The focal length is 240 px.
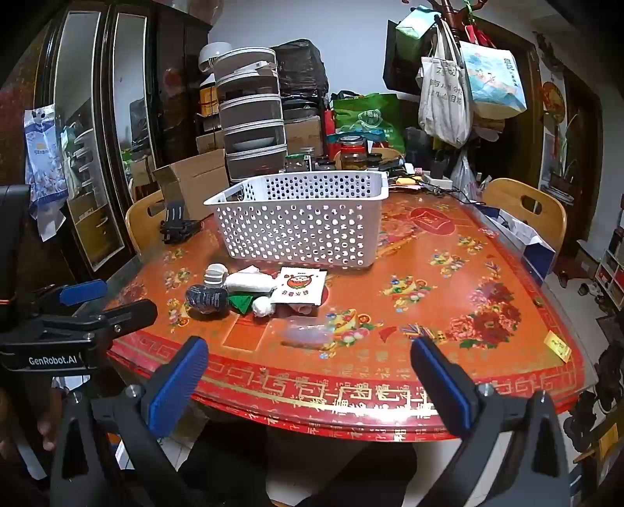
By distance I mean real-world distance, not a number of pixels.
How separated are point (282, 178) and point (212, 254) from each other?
234mm

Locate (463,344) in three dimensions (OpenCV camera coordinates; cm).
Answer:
(18.4, 9.1, 23.3)

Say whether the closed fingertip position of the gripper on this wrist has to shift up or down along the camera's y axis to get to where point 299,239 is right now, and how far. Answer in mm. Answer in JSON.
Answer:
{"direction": "up", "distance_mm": 81}

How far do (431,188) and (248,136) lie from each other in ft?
2.212

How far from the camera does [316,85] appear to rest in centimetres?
100.8

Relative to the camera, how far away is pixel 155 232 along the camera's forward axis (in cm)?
74.1

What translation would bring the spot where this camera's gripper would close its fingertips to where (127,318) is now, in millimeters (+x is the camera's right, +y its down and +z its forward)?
(-116, -5, -12)

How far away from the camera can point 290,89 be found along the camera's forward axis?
3.334 feet

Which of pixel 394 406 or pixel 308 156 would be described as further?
pixel 308 156

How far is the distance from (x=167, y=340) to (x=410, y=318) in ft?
1.093

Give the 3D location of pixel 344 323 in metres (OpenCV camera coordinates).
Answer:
(0.044, 0.069, 0.294)

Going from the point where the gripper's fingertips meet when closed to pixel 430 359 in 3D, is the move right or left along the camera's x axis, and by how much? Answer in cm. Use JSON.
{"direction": "right", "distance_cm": 5.1}

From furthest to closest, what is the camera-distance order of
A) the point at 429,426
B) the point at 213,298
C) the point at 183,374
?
the point at 213,298 > the point at 429,426 > the point at 183,374

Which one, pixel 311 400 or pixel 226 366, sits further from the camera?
pixel 226 366

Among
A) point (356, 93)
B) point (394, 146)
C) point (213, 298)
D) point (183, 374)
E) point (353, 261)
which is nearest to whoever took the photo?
point (183, 374)

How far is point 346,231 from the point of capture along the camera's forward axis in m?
0.336

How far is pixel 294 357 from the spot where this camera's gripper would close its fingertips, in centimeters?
14.4

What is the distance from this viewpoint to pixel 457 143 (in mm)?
756

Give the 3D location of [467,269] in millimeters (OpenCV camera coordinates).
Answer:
(276, 2, 353)

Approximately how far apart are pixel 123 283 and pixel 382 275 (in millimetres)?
544

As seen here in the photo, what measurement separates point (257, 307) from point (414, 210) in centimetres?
50.7

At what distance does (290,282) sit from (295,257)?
0.087 meters

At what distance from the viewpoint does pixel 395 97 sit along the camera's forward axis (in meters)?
1.023

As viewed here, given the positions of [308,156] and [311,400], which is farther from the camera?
[308,156]

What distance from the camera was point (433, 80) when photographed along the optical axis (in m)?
0.666

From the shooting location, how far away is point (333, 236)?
347 millimetres

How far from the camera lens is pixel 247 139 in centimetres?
77.1
